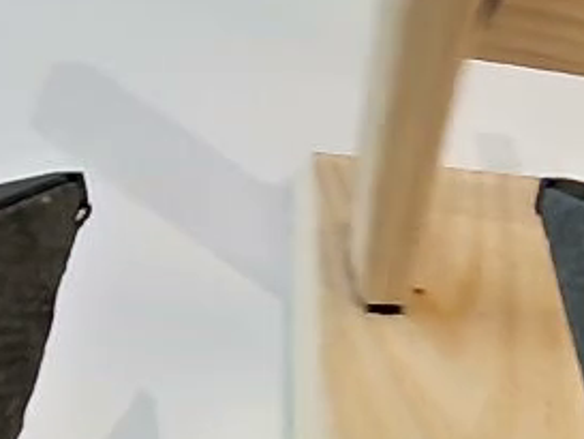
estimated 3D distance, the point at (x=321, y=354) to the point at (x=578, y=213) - 15 cm
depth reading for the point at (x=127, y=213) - 25 cm
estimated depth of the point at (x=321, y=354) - 23 cm
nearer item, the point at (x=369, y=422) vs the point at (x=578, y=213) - The point at (x=578, y=213)
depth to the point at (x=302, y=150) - 28 cm
